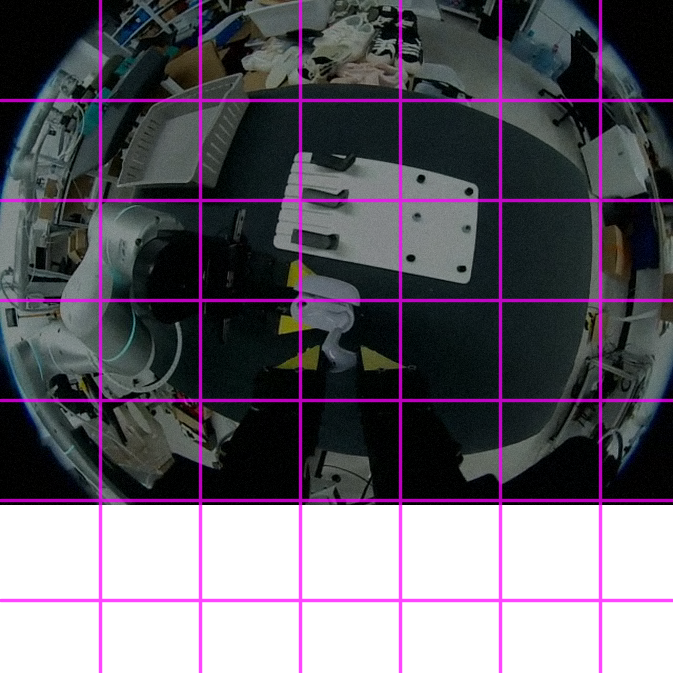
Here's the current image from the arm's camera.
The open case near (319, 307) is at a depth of 0.165 m.
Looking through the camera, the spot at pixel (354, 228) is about 0.310 m away.
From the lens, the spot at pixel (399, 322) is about 0.308 m away.
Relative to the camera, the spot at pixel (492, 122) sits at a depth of 0.293 m.
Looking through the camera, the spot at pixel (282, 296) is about 0.185 m away.
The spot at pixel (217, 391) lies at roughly 0.342 m from the camera.
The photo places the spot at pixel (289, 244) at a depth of 0.322 m.
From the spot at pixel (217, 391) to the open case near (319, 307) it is 0.368 m.
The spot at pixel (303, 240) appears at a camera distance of 0.292 m.
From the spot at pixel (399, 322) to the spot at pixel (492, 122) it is 0.422 m.
